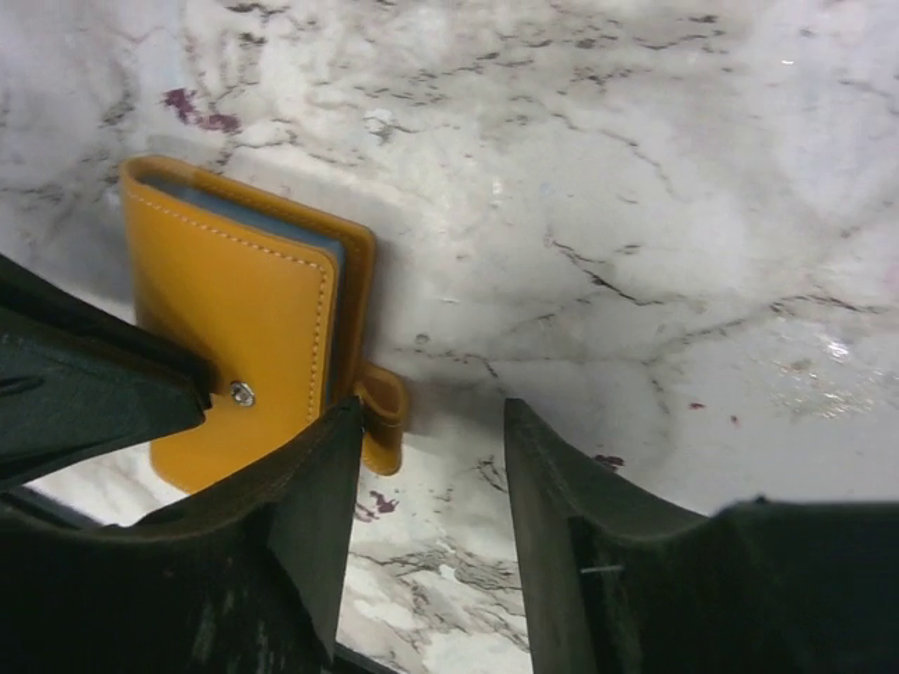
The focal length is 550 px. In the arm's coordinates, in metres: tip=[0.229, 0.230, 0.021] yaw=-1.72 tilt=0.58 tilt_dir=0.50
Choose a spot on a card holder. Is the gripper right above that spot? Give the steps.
Card holder: at (254, 280)
Spot straight below the gripper: (447, 395)
Offset right in the image ≈ -0.040 m
Offset up in the image ≈ 0.037 m
Image right, in the arm's axes = (cos(yaw), sin(yaw)) = (cos(-1.72), sin(-1.72)) = (-0.149, -0.989)
Image up, in the arm's axes = (-sin(yaw), cos(yaw)) = (0.989, -0.149)
Move = offset right · image right + offset up · image up = -0.040 · (-0.149, -0.989) + 0.037 · (0.989, -0.149) = (0.043, 0.034) m
Target = tip + move = (0.229, 0.230) + (0.043, 0.034) = (0.272, 0.264) m
Length of the move = √(0.043² + 0.034²) = 0.055 m
Lined up (within 0.02 m)? 0.055 ≥ 0.02, so no
